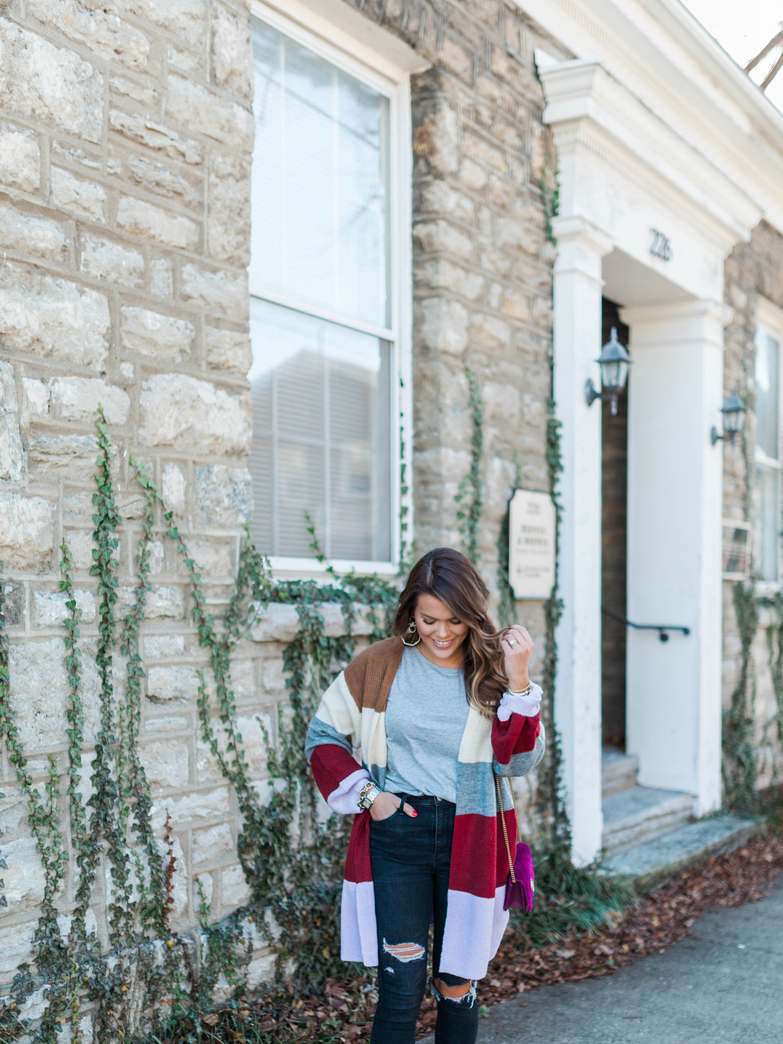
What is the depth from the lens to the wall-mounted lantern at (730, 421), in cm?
692.2
